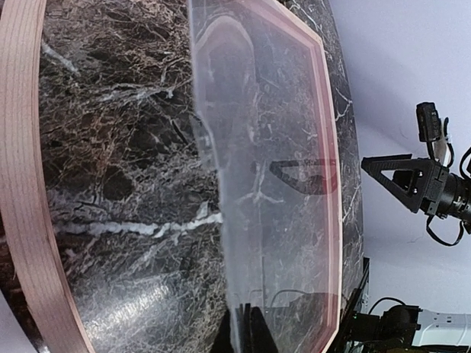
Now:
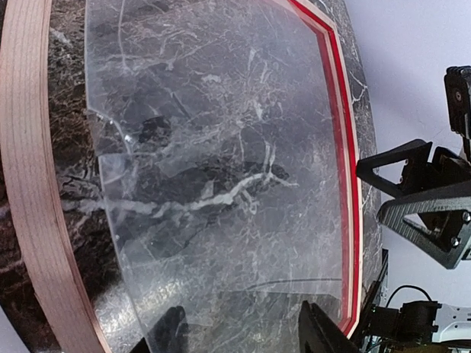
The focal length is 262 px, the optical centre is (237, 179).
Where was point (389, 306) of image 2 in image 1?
[371, 313]
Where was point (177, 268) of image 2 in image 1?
[175, 283]
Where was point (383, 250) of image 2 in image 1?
[364, 259]
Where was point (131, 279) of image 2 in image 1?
[135, 294]
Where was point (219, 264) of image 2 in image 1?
[211, 277]
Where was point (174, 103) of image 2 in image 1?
[173, 130]
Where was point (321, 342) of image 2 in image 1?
on the gripper
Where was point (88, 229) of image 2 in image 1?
[98, 250]
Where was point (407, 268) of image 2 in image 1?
[388, 276]
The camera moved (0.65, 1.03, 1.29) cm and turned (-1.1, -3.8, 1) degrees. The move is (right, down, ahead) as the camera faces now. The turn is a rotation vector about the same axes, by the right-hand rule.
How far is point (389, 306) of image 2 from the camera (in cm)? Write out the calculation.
Same point in image 1: (371, 313)
Lens distortion: too large to triangulate
Estimated depth ≈ 60.6 cm
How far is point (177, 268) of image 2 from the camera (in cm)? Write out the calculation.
Same point in image 1: (175, 283)
Lens distortion: too large to triangulate
Estimated depth ≈ 13.1 cm
